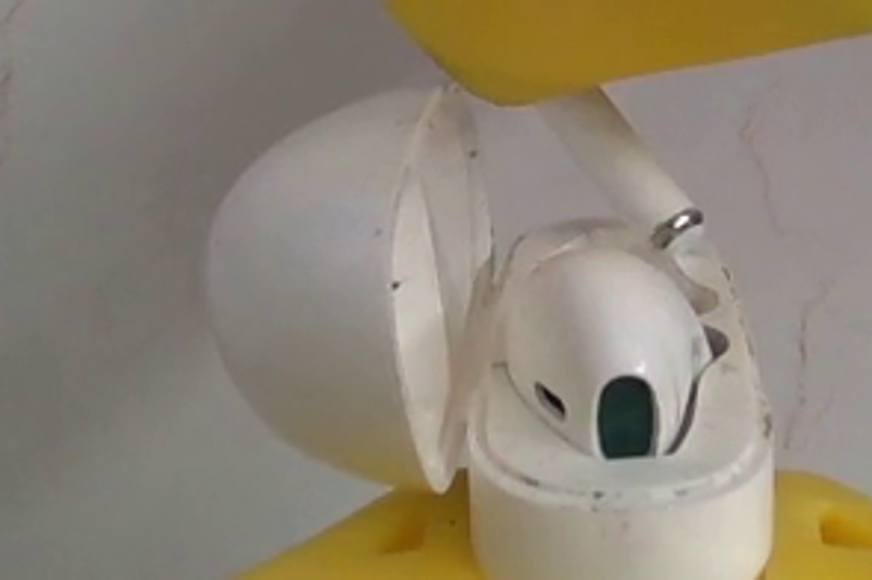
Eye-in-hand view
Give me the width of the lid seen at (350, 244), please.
18 mm.
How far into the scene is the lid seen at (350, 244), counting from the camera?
70 mm.
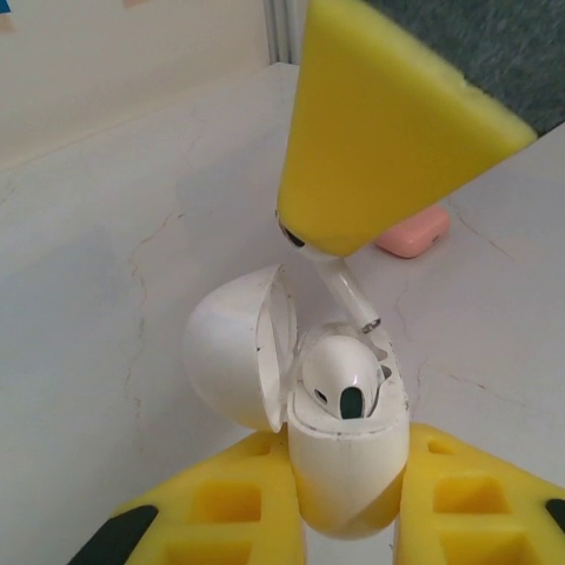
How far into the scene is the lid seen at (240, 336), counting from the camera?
69 mm.
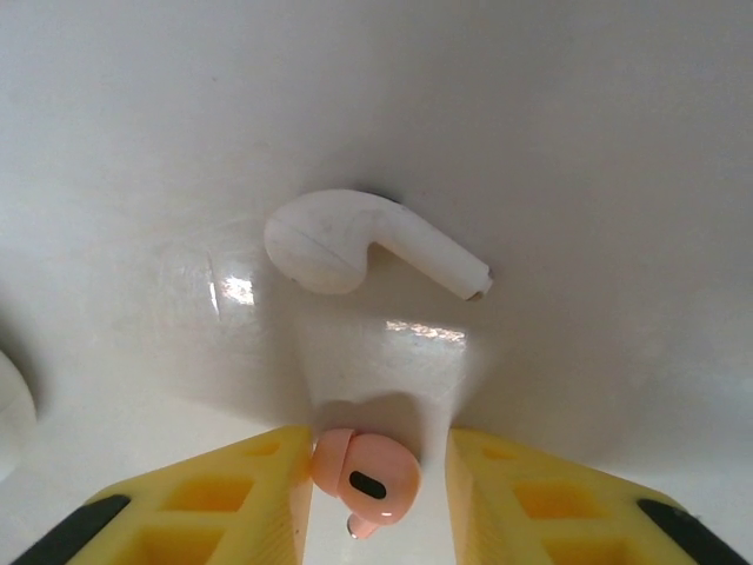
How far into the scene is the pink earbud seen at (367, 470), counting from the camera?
83 mm.
